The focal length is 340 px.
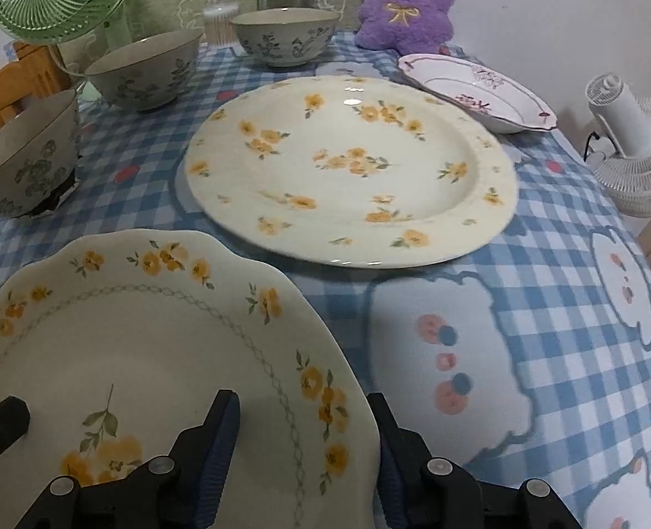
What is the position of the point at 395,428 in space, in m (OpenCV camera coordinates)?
(0.021, 0.046, 0.088)

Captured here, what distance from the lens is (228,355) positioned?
125 millimetres

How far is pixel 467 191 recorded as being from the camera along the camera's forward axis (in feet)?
0.59

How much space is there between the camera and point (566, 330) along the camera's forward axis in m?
0.16

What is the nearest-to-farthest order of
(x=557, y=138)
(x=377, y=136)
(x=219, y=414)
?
(x=219, y=414) → (x=377, y=136) → (x=557, y=138)

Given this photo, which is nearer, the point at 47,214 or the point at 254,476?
the point at 254,476

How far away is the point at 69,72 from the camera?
42.7 cm

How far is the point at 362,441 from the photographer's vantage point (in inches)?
3.42

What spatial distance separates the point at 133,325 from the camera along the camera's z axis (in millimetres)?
134

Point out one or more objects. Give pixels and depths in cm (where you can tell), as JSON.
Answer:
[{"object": "white fan", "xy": [639, 156]}, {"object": "large round plate", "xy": [351, 167], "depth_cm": 22.2}, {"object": "small pink-rimmed dish", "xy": [479, 92], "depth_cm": 33.9}]

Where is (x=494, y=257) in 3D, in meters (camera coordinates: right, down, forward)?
(0.101, -0.007, 0.186)

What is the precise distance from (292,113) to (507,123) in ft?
0.59

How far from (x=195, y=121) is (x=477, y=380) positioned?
29.7 centimetres

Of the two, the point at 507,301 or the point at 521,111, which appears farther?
the point at 521,111

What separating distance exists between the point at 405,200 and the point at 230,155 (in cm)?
10.7

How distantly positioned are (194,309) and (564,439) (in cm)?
18.6

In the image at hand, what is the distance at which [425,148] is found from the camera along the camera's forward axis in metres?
0.23

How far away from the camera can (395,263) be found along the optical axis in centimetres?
13.9
